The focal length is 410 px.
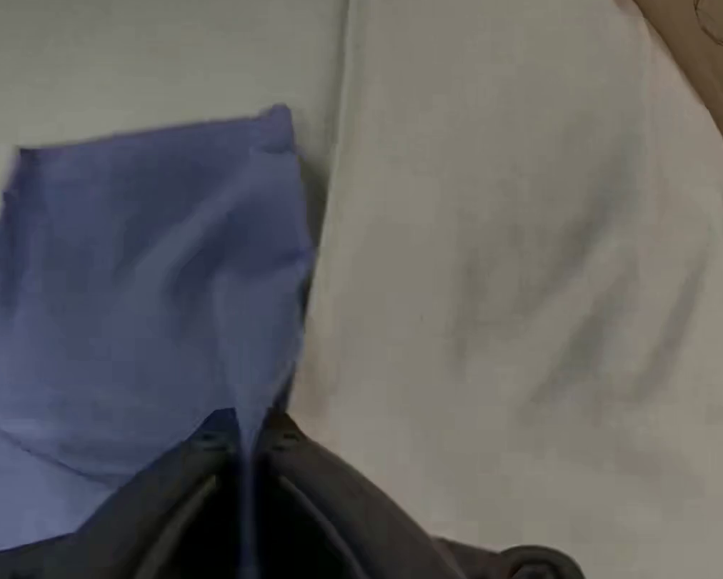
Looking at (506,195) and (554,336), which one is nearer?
(554,336)

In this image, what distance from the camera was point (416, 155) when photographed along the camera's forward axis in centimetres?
21.0

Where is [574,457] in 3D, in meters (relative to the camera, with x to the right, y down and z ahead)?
(0.105, 0.079, 0.172)

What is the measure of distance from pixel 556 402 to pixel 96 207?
9.78 inches

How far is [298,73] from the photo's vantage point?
221mm

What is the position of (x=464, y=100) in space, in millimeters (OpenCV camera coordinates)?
(67, -110, 227)

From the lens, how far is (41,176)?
6.92 inches

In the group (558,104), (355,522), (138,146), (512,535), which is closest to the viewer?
(355,522)

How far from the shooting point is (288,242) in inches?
7.08

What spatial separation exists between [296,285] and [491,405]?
0.335ft

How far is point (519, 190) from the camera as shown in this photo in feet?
0.691

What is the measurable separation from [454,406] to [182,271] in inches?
5.30

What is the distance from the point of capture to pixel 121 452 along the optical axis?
14.6 centimetres

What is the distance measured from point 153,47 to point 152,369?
22.3cm

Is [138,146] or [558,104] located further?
[558,104]

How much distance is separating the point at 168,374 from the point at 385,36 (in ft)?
0.800

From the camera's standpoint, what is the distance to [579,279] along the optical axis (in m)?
0.199

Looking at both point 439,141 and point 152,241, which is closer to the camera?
point 152,241

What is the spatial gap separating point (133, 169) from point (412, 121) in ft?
0.513

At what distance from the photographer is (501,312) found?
0.189 meters

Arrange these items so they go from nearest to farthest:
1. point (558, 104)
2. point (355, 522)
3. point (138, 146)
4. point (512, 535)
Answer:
point (355, 522) → point (512, 535) → point (138, 146) → point (558, 104)

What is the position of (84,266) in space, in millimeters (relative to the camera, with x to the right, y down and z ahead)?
(-135, -9, 167)

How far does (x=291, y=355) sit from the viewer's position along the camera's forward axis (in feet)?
0.542
